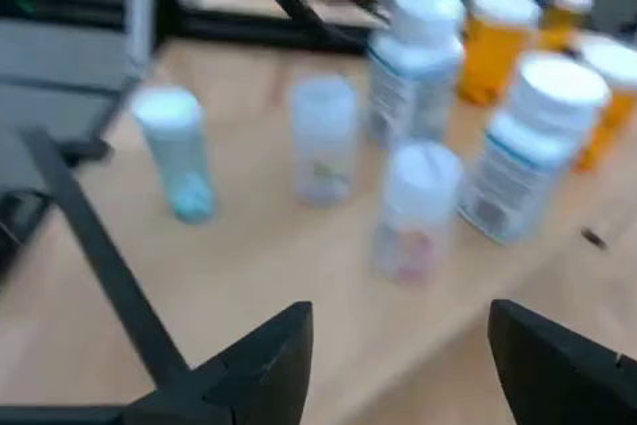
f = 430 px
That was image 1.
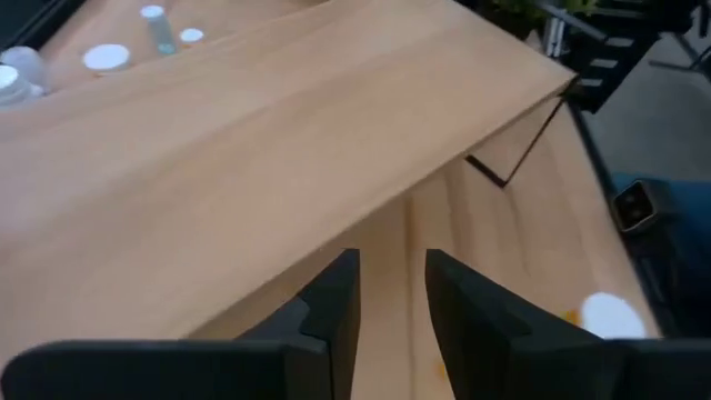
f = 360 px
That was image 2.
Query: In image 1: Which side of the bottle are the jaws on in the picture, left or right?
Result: left
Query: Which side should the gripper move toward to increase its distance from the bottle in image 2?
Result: right
